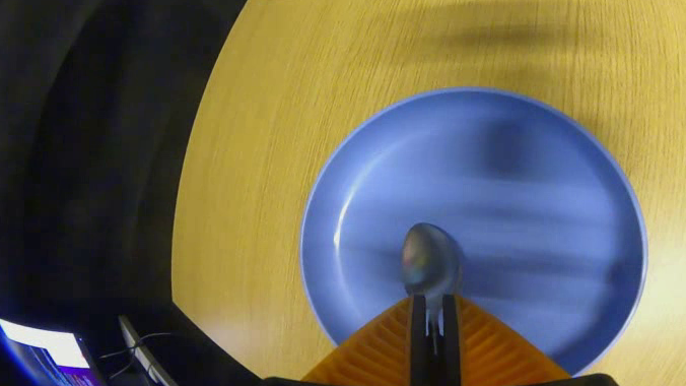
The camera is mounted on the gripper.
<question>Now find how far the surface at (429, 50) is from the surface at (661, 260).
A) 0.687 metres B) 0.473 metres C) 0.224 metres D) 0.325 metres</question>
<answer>C) 0.224 metres</answer>
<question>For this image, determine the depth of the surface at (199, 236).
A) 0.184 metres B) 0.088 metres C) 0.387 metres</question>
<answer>C) 0.387 metres</answer>
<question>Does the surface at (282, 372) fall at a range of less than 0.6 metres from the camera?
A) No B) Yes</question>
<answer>B) Yes</answer>
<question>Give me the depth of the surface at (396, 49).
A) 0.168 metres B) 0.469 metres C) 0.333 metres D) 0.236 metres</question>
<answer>D) 0.236 metres</answer>
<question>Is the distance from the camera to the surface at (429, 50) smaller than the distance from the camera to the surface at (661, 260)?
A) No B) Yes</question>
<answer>A) No</answer>
